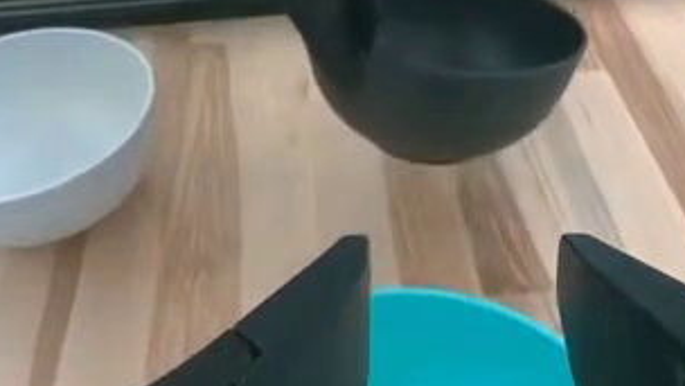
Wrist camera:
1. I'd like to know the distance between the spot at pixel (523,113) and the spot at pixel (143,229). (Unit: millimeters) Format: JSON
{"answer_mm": 237}
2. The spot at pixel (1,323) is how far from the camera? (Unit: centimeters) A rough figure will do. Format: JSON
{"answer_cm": 41}
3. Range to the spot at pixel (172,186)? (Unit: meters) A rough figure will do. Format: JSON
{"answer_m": 0.47}
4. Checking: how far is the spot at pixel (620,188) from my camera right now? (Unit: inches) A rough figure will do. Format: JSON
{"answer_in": 17}
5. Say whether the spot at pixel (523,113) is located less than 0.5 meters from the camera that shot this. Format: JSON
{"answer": true}
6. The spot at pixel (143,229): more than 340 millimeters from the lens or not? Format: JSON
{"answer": true}
